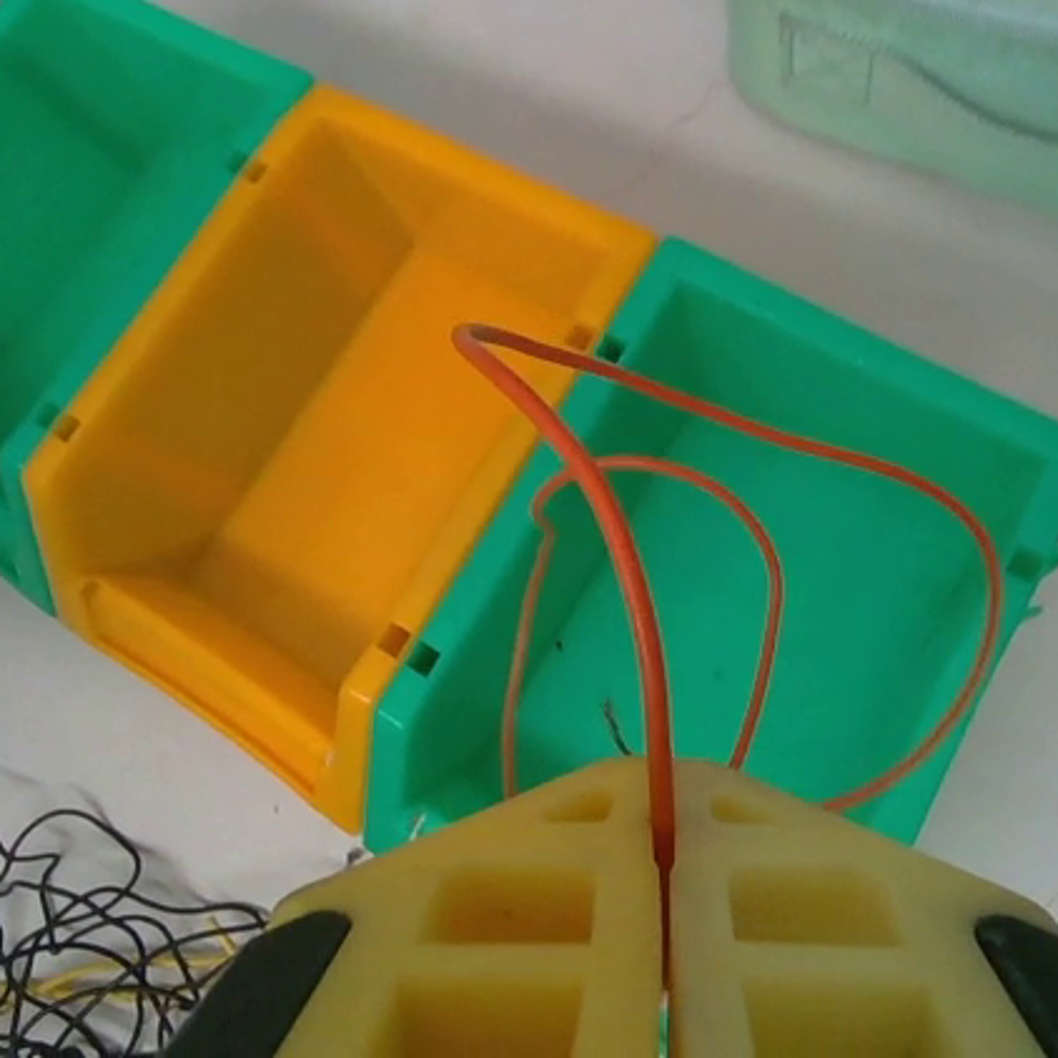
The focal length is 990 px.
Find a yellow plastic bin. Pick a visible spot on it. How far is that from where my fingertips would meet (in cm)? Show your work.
Where the fingertips would meet: at (663, 808), depth ≈ 9.4 cm
Yellow plastic bin: at (261, 492), depth ≈ 33.6 cm
Ahead = object depth - fingertip depth = 33.6 - 9.4 = 24.2 cm
Right of the fingertips ≈ -13.4 cm
Down from the fingertips ≈ -2.1 cm
Distance = sqrt(ahead^2 + right^2 + down^2) = sqrt(24.2^2 + (-13.4)^2 + (-2.1)^2) = 27.7 cm
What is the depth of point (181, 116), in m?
0.354
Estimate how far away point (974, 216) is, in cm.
33.1
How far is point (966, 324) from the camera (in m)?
0.321
